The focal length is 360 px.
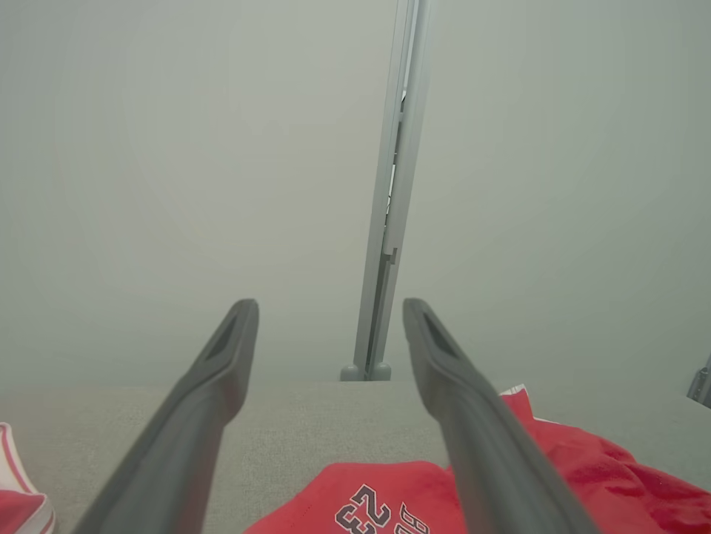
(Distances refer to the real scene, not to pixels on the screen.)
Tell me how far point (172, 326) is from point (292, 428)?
410 mm

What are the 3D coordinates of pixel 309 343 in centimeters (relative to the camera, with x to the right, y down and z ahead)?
(-9.2, 15.7, 73.0)

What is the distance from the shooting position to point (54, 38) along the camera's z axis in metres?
0.515

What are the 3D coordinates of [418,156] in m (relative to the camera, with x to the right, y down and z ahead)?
(0.119, -0.205, 0.697)

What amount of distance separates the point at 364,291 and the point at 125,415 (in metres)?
0.469

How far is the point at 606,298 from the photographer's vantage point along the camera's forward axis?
85.0 centimetres

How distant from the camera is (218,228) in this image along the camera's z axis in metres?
0.637

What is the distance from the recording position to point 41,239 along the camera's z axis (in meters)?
0.573

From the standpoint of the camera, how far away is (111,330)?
63.4 centimetres

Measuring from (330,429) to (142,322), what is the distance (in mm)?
465

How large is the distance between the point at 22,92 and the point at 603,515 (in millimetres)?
865

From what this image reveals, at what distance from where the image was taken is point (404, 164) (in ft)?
2.270

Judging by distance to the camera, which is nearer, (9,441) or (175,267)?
(9,441)

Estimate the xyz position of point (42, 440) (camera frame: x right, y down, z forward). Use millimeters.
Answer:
(-287, 159, 301)

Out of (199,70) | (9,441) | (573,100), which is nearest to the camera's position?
(9,441)

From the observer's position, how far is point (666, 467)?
372mm

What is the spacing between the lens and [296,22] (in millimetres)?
592

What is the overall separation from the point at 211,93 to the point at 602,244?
33.04 inches

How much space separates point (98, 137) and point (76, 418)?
44.3 centimetres

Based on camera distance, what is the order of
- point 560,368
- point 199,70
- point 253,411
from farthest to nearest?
point 560,368, point 199,70, point 253,411

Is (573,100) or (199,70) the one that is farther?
(573,100)

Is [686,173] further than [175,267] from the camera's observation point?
Yes

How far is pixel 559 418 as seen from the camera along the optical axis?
44.1 centimetres
